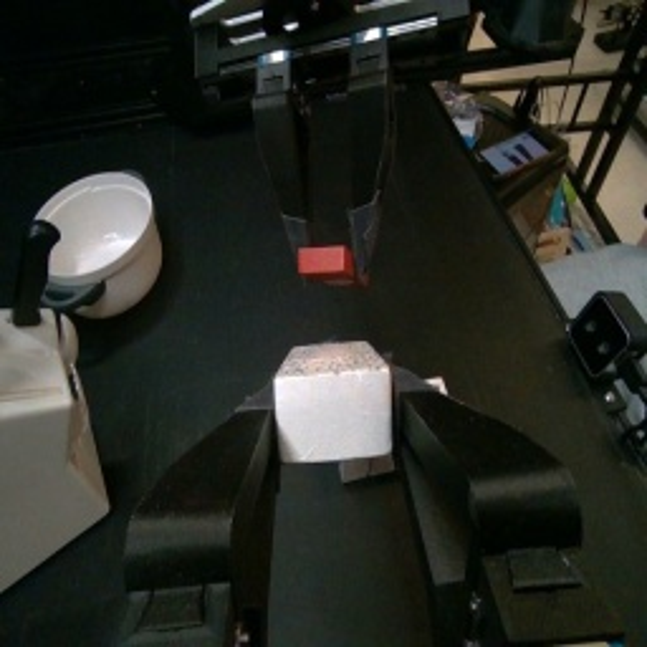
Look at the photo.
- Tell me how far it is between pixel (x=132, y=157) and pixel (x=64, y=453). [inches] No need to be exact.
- approx 16 inches
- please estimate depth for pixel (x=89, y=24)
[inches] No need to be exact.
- The camera is 22 inches from pixel (x=89, y=24).
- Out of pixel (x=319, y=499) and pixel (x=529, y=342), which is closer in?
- I'd say pixel (x=319, y=499).
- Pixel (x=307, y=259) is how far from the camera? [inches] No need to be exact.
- I'd say 7 inches.
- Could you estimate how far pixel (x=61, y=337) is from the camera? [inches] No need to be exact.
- It's about 10 inches away.
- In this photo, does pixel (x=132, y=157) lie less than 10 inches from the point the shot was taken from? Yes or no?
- No.
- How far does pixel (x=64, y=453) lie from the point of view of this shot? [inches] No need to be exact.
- Its depth is about 10 inches.
